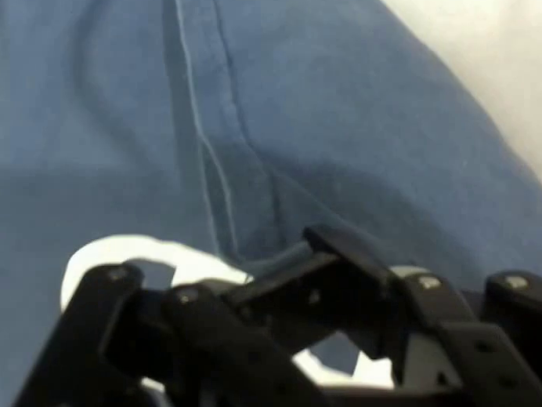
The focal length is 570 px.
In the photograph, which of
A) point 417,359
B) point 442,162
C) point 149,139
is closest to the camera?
point 417,359

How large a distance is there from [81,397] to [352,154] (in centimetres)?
23.5

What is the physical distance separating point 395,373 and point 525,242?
0.204 m

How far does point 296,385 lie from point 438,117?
9.36 inches

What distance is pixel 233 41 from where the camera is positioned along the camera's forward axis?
1.023ft

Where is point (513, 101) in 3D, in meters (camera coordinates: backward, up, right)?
(-0.306, 0.052, 0.122)

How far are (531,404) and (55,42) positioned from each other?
1.118 ft

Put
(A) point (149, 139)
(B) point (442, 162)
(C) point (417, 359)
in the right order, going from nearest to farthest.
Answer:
(C) point (417, 359) → (B) point (442, 162) → (A) point (149, 139)

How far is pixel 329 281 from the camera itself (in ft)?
0.451

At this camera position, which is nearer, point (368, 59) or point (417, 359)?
point (417, 359)

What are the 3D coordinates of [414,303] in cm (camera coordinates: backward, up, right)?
(-12.0, -2.0, 2.9)

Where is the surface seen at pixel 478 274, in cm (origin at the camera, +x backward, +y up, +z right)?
(-29.3, -3.4, 10.0)

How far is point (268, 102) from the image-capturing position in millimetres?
313

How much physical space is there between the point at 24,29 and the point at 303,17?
182mm

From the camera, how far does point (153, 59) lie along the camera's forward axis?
338 mm

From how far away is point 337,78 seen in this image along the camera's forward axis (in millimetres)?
307

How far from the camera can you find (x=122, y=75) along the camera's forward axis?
345 millimetres

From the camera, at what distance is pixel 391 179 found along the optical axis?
11.95 inches

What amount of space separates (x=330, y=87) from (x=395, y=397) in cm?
23.0

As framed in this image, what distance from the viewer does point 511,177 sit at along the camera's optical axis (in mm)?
302

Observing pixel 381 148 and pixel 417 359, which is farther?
pixel 381 148

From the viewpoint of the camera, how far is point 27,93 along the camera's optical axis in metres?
0.362

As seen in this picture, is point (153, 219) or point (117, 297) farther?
point (153, 219)
